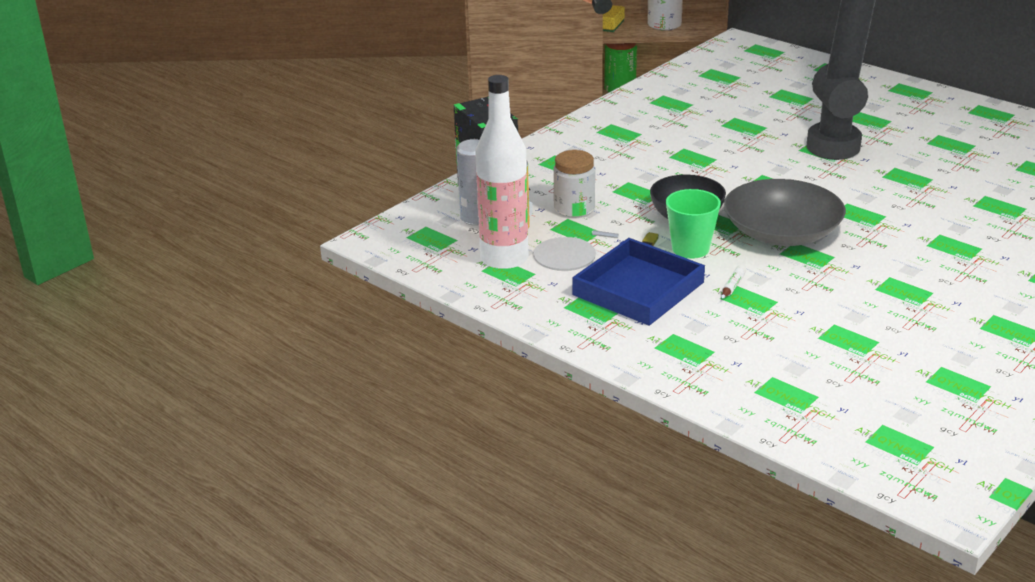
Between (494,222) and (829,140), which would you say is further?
(829,140)

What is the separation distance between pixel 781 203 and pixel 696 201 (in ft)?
0.591

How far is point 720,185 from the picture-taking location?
2189mm

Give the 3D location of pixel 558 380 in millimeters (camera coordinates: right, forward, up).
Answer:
(104, 3410, -228)

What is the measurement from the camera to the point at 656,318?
1938mm

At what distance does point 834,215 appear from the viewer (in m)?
2.133

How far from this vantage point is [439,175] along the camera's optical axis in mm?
4382

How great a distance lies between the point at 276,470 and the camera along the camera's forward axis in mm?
3135

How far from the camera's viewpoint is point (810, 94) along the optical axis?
2590mm

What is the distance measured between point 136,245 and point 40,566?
1.379 m

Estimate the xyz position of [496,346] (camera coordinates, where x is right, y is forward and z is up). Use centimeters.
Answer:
(-5.7, 354.5, -14.7)

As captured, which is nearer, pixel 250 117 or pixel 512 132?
pixel 512 132

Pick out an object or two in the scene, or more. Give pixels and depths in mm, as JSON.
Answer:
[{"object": "jar", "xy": [574, 183], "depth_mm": 2163}, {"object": "bowl", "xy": [784, 211], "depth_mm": 2191}]

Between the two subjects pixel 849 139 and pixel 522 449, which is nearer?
pixel 849 139

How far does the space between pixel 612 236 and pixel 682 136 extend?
1.299 feet

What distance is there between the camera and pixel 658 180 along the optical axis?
2209 mm

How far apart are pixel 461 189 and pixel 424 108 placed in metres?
2.722

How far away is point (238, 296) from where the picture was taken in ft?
12.427
